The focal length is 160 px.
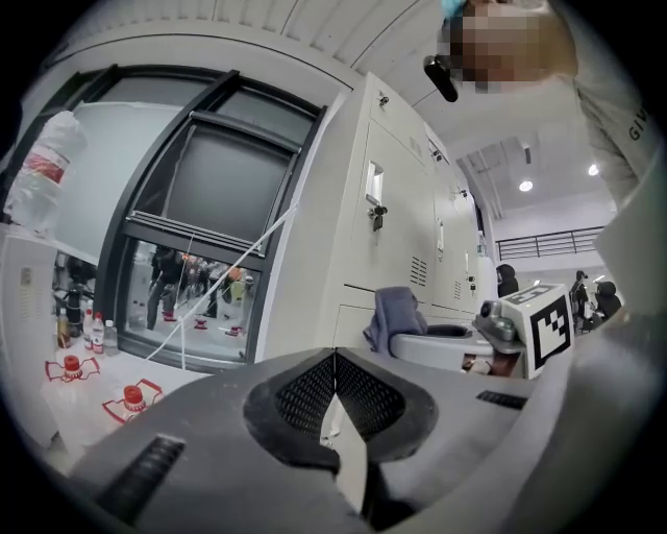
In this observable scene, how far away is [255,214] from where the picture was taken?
848 millimetres

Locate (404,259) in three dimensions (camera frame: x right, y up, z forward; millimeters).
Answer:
(152, 16, 322)

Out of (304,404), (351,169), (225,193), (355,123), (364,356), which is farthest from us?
(225,193)

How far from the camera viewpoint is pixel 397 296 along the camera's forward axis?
162 mm

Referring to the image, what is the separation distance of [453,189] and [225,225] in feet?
3.885

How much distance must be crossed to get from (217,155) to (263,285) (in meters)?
0.904

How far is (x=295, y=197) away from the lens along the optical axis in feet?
2.774

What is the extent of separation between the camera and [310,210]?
1.365ft

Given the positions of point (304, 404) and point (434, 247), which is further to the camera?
point (434, 247)

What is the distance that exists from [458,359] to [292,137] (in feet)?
5.183

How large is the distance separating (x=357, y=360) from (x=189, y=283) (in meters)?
0.970

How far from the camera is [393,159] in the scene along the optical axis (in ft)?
1.138

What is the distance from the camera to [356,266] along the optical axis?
253mm

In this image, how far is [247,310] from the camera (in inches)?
32.01

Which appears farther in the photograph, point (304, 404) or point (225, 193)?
point (225, 193)

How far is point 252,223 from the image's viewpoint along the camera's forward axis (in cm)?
83.4

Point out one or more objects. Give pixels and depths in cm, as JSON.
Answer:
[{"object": "cloth", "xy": [396, 319], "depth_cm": 15.4}, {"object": "lockers", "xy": [392, 219], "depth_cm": 31.3}]

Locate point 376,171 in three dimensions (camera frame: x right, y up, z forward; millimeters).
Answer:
(92, 206, 305)
